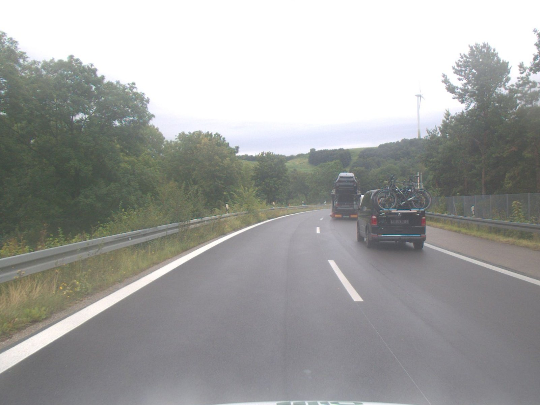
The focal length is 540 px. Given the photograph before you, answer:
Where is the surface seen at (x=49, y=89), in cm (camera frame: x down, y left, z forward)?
(-680, 1398, 3507)

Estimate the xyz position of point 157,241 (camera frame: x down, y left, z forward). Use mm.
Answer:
(979, 2982, 14635)

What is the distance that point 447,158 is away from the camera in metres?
55.1

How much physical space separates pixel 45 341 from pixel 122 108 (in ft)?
111

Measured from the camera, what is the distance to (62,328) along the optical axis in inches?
250

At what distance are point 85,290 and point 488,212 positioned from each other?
886 inches

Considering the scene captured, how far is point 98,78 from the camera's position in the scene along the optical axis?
38091mm

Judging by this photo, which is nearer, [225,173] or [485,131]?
[485,131]

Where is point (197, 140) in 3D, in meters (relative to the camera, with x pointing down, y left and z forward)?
(-6.87, 8.37, 63.71)

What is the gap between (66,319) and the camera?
681 cm

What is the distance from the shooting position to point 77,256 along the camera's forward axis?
9.49 m

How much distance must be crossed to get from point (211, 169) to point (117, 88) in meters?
17.5

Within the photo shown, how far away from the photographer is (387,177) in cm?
1642

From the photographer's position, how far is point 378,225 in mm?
16602

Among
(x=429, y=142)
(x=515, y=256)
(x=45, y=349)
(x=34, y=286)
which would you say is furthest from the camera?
(x=429, y=142)

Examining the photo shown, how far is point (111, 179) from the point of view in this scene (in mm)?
39570

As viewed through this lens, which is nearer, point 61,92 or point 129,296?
point 129,296

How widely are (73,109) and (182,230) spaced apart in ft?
73.9

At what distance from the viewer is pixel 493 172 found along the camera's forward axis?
35.5 meters

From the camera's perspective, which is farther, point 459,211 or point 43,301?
point 459,211

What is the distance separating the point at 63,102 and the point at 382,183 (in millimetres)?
26747

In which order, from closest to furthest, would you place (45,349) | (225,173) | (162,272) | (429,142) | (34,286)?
(45,349) < (34,286) < (162,272) < (225,173) < (429,142)

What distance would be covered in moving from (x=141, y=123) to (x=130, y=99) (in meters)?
1.95
